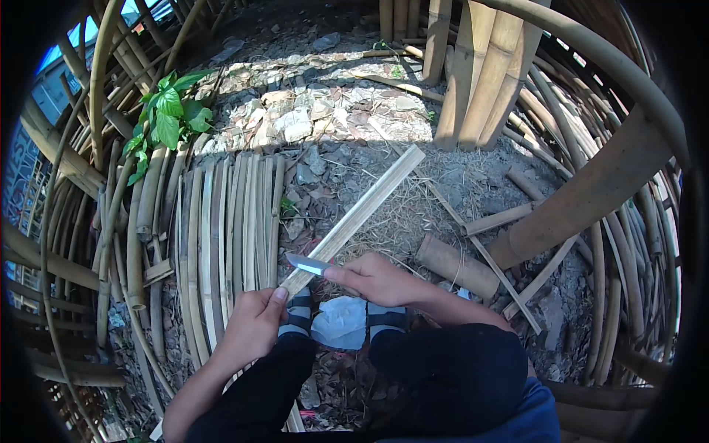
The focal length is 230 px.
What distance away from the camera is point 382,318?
0.515m

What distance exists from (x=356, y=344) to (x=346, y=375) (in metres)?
0.103

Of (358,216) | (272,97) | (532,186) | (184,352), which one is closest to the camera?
(358,216)

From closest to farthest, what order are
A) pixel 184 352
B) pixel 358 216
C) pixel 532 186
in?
pixel 358 216, pixel 184 352, pixel 532 186

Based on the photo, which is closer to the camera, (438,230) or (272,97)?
(438,230)

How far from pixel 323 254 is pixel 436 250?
38.7 cm

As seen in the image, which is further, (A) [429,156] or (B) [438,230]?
(A) [429,156]

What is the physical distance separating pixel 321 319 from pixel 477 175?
27.75 inches

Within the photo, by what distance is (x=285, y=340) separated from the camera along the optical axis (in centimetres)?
47.7

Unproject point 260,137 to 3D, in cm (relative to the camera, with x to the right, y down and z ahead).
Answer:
(-38.5, -38.1, 86.5)

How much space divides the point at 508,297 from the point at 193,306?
983mm

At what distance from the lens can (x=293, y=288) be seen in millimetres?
284

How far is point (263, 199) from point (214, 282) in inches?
12.00

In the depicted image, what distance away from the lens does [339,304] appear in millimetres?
594

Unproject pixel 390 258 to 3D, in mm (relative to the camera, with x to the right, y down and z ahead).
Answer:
(118, 94, 668)

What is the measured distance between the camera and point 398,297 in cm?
27.6

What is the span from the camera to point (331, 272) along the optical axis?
0.284 m

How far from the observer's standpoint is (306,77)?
98.8 centimetres

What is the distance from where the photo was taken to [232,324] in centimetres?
23.7

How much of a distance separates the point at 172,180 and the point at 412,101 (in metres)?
1.142

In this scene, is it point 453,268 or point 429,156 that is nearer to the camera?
point 453,268

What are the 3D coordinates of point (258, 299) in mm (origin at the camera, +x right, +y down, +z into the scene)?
(-113, 88, 251)

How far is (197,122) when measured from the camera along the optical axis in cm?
75.0
